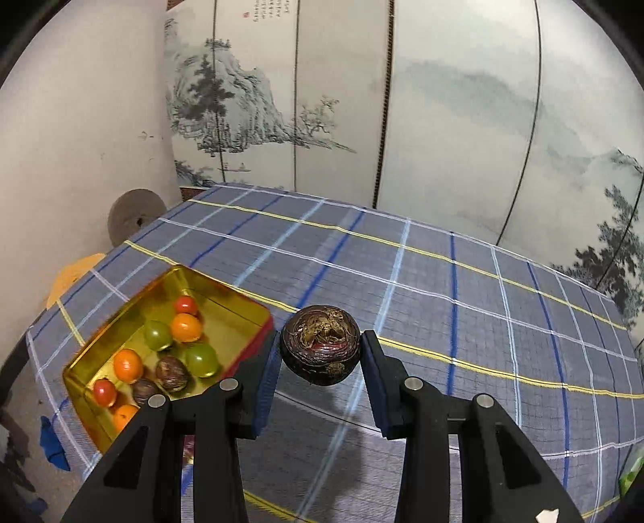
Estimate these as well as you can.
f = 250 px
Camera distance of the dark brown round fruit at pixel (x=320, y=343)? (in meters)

The camera is 0.108 m from the dark brown round fruit at pixel (x=320, y=343).

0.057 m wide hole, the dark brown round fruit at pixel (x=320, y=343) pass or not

yes

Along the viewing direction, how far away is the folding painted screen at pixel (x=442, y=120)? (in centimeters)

Somewhere near 60.2 cm.

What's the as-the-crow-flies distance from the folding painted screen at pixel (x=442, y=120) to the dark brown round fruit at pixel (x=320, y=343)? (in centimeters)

Best guess: 81.0 cm.

